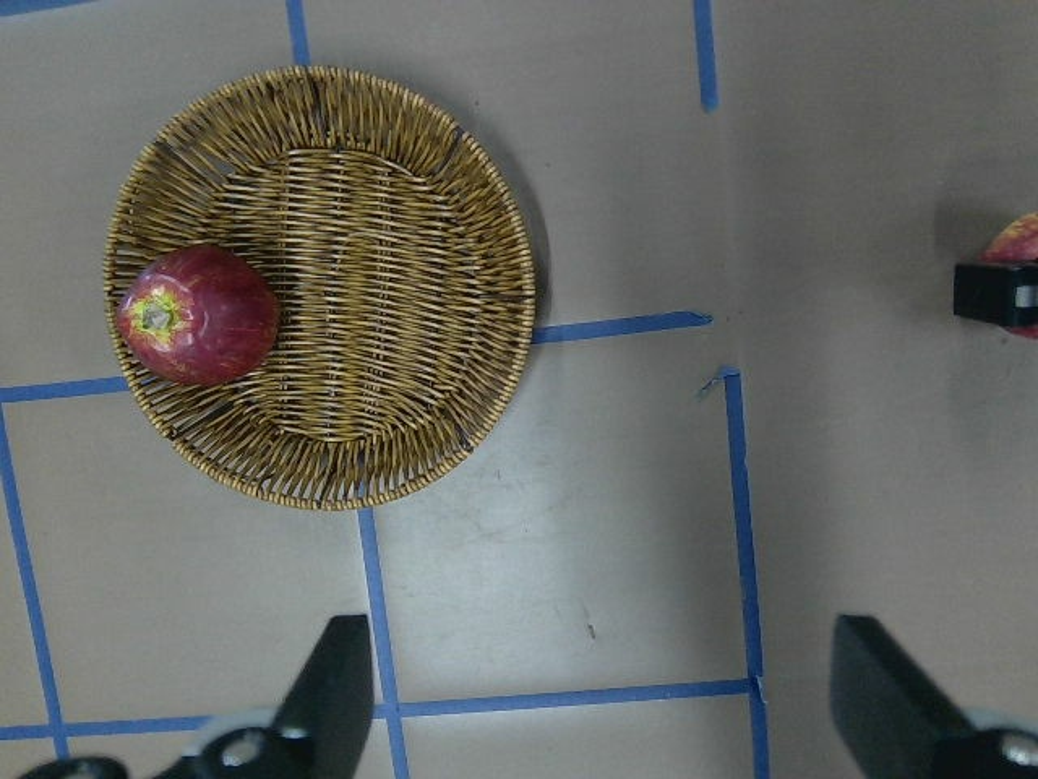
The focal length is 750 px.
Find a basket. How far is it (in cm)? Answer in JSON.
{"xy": [368, 210], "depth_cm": 46.1}
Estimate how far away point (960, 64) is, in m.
0.432
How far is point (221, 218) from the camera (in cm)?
46.5
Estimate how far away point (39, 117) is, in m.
0.472
